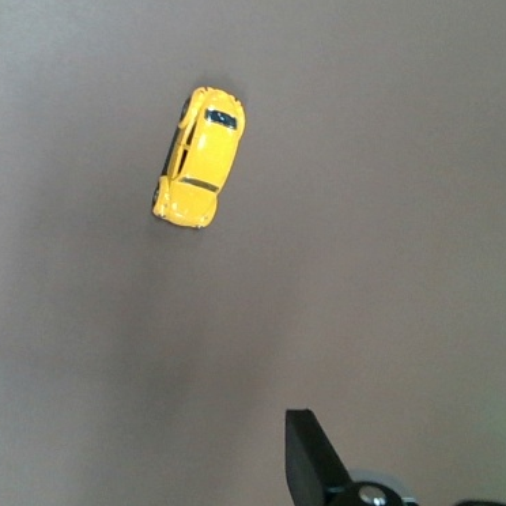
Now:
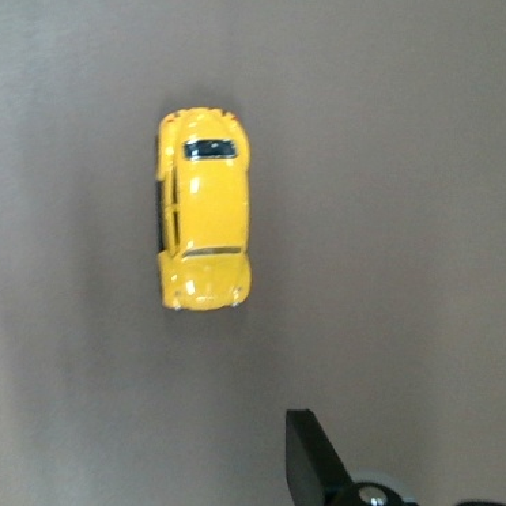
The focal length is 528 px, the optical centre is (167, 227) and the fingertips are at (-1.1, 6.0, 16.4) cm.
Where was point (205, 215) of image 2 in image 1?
[203, 159]
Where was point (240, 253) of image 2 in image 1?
[215, 193]
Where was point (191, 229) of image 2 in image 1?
[191, 164]
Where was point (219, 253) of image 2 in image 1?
[203, 187]
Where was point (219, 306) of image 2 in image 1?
[188, 225]
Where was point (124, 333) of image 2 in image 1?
[118, 222]
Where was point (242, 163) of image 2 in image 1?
[237, 135]
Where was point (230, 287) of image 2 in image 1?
[200, 214]
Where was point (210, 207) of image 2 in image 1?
[208, 155]
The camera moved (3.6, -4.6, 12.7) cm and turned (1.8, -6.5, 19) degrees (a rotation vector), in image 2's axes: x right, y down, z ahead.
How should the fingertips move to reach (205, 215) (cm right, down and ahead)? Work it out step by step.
Same point in image 1: (203, 159)
Lens distortion: small
With the camera's turn undone = (203, 159) rotated by (-1.8, 6.5, -19) degrees = (241, 157)
Shift in y = 157 − 215 = -58 px
Pixels from centre = 157 − 227 = -70 px
Depth = (focal length × move down − pixels from centre × move ahead) / shift = (528 × (-4.6) − (-70) × 12.7) / (-58) = (-2428.8 − (-889)) / (-58) = -1539.8 / (-58) = 26.5 cm
Right of the camera = (x − centre x) × depth / focal length = (205 − 167) × 26.5 / 528 = 1.9 cm
Down from the camera = (y − centre y) × depth / focal length = (215 − 227) × 26.5 / 528 = -0.6 cm
Offset = (right, down, depth) − fingertips = (1.9, -0.6, 26.5) − (-1.1, 6.0, 16.4) = (3.0, -6.6, 10.1) cm
Is that point where the fingertips would close? no
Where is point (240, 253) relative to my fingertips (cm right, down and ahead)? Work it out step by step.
Same point in image 1: (215, 193)
Lens distortion: small
With the camera's turn undone = (215, 193) rotated by (-1.8, 6.5, -19) degrees = (264, 185)
Shift in y = 185 − 253 = -68 px
Pixels from centre = 185 − 227 = -42 px
Depth = (focal length × move down − pixels from centre × move ahead) / shift = (528 × (-4.6) − (-42) × 12.7) / (-68) = (-2428.8 − (-533.4)) / (-68) = -1895.4 / (-68) = 27.9 cm
Right of the camera = (x − centre x) × depth / focal length = (240 − 167) × 27.9 / 528 = 3.9 cm
Down from the camera = (y − centre y) × depth / focal length = (253 − 227) × 27.9 / 528 = 1.4 cm
Offset = (right, down, depth) − fingertips = (3.9, 1.4, 27.9) − (-1.1, 6.0, 16.4) = (5.0, -4.6, 11.5) cm
Is that point where the fingertips would close? no
